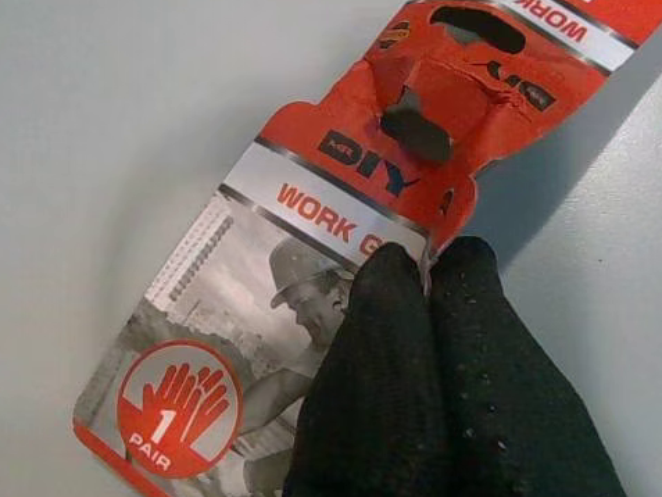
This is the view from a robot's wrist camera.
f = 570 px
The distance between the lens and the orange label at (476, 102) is 10.1 centimeters.
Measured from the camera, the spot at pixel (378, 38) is 12.0 centimeters away.
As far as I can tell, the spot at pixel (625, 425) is 9.7 centimeters from the camera.
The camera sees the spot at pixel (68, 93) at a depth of 17.0 centimeters.
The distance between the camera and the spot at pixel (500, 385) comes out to 6.2 centimeters.
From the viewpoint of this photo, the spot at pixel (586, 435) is 6.0 centimeters away.
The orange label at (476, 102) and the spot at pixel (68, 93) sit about 12.6 centimeters from each other.
